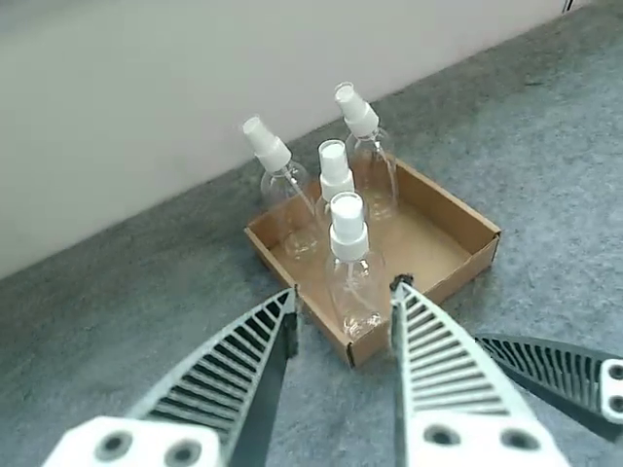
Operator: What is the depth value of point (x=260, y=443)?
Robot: 95 millimeters.
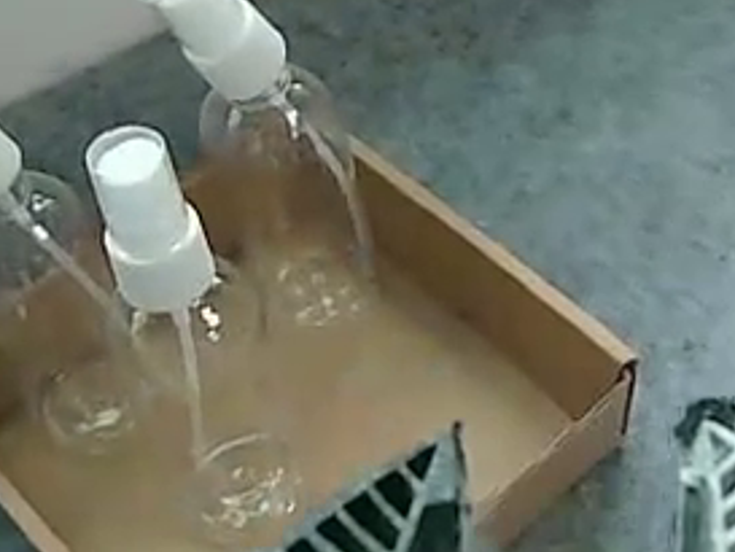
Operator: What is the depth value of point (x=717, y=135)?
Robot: 449 millimeters.
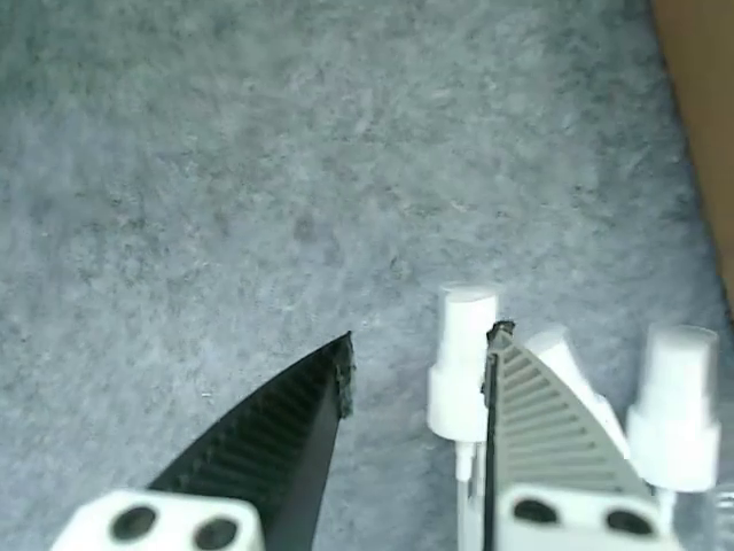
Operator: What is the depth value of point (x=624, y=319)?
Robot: 145 millimeters.
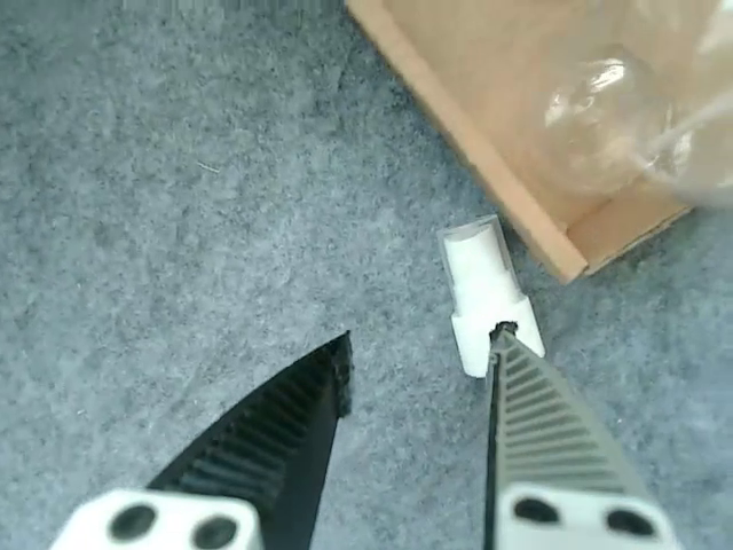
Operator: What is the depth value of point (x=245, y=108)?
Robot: 156 millimeters.
